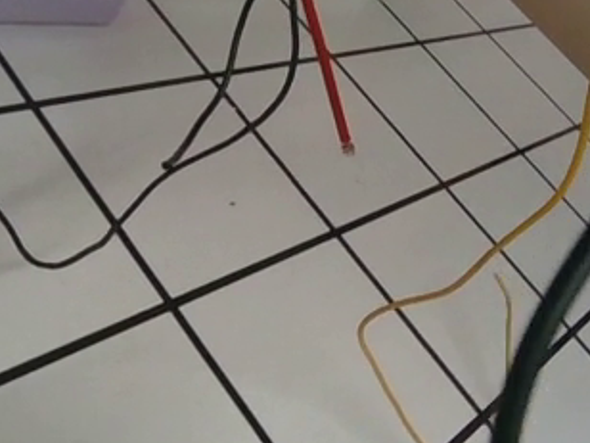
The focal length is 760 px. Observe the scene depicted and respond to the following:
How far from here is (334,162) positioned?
0.38 meters

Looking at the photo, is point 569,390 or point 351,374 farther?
point 569,390

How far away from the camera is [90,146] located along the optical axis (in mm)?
299

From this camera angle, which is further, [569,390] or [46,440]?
[569,390]

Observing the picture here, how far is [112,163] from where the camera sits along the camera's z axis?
29.8 cm

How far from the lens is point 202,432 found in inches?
9.63

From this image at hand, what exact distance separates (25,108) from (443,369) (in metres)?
0.20

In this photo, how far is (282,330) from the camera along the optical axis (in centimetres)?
29.0

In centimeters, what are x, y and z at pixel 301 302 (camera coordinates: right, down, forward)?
(0.3, 3.2, 30.6)

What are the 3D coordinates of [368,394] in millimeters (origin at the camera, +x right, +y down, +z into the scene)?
(28, 66, 294)

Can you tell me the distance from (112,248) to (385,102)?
0.730 ft

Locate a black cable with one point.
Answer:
[544,309]

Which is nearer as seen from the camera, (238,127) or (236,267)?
(236,267)

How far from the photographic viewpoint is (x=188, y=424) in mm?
244

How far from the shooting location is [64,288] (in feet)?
0.82

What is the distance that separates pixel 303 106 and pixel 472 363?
0.15m

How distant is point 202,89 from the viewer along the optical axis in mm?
360

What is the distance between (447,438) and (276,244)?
0.10 metres
